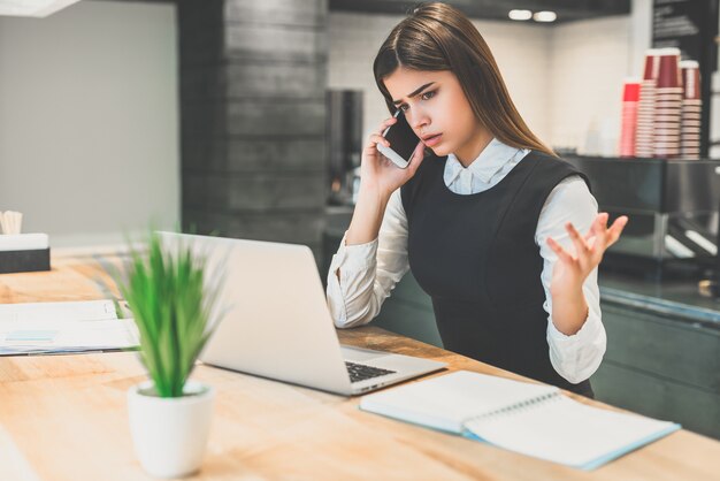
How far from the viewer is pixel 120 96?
202 inches

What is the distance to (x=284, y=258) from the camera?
53.9 inches

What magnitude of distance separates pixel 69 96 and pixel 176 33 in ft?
2.50

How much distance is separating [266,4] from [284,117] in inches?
25.7

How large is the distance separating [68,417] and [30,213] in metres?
3.88

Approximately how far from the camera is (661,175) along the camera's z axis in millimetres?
3098

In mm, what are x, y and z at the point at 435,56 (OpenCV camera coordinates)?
(163, -398, 1876)

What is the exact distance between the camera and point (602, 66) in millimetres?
6566

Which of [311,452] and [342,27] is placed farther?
[342,27]

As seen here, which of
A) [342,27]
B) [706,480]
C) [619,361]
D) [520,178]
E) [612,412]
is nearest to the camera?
[706,480]

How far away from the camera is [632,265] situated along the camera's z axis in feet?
11.1

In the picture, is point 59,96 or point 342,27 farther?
point 342,27

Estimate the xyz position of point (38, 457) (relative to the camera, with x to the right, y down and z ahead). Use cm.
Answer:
(-44, 29, 117)

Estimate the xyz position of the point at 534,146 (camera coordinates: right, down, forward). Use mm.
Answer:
(398, -214, 1979)

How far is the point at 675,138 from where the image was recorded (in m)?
3.15

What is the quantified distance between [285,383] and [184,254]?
444 millimetres

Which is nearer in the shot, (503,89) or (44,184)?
(503,89)

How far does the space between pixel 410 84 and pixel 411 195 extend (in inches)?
13.9

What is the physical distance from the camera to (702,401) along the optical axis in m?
2.73

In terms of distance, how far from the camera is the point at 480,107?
6.35 ft

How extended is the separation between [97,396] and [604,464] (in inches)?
32.8

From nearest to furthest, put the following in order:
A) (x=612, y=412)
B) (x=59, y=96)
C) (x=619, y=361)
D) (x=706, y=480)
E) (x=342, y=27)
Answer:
(x=706, y=480) < (x=612, y=412) < (x=619, y=361) < (x=59, y=96) < (x=342, y=27)

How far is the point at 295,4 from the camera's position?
505 centimetres
